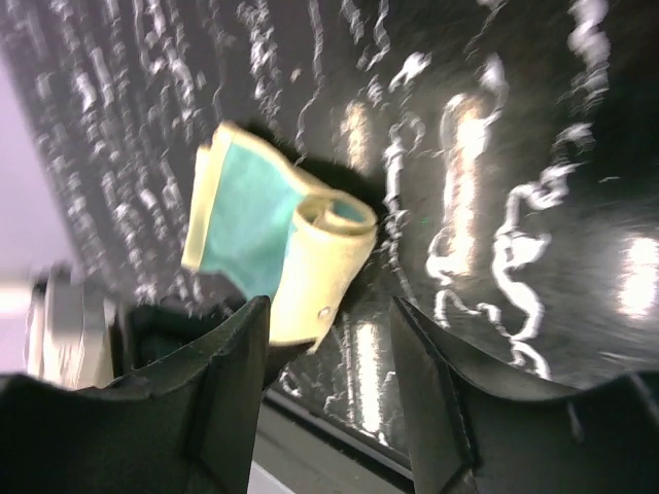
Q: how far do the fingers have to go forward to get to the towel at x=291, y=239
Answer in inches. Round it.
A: about 3 in
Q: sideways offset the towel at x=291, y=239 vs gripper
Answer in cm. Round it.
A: 2 cm left
